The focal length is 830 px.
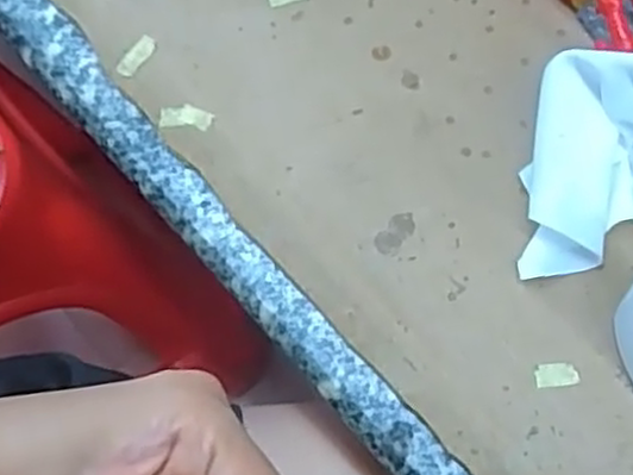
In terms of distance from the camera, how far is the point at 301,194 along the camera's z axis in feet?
1.02

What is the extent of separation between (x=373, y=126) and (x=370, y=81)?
0.02 metres

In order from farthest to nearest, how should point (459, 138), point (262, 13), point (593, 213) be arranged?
point (262, 13) → point (459, 138) → point (593, 213)

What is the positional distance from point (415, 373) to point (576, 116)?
10.6 centimetres

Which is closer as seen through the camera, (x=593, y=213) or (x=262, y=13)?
(x=593, y=213)

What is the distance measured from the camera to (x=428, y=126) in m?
0.31

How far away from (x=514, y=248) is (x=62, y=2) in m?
0.21

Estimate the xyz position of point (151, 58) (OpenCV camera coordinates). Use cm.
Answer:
(-6.2, -7.0, 34.4)

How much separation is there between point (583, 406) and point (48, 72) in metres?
0.25

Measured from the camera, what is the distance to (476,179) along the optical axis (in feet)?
1.00

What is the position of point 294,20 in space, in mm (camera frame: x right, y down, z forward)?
(-7, -86, 342)

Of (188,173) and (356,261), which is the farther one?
(188,173)

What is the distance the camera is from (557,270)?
0.929 ft

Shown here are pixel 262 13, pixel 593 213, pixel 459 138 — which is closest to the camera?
pixel 593 213

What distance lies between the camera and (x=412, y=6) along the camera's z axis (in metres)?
0.34

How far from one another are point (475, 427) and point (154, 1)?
0.698 ft

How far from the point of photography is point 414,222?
0.984 feet

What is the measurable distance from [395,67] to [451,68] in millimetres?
22

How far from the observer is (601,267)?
11.14 inches

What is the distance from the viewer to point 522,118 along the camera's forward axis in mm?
311

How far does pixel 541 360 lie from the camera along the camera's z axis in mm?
275

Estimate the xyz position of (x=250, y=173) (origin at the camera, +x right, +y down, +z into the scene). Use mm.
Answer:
(-23, -24, 320)
